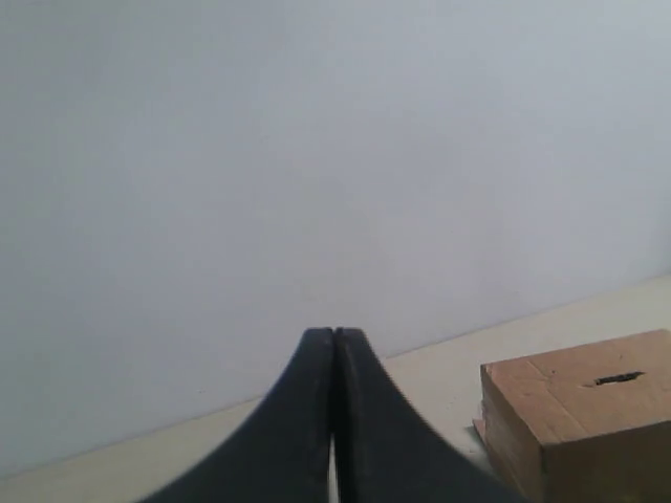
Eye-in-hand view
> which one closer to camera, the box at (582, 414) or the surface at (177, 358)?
box at (582, 414)
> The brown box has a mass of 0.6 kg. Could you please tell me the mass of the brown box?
The brown box has a mass of 0.6 kg.
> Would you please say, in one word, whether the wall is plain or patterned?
Plain
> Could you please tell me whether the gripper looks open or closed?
The gripper looks closed.
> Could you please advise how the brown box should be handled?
Please grip it gently by its sides so that it isn't crushed.
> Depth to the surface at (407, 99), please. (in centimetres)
68.4
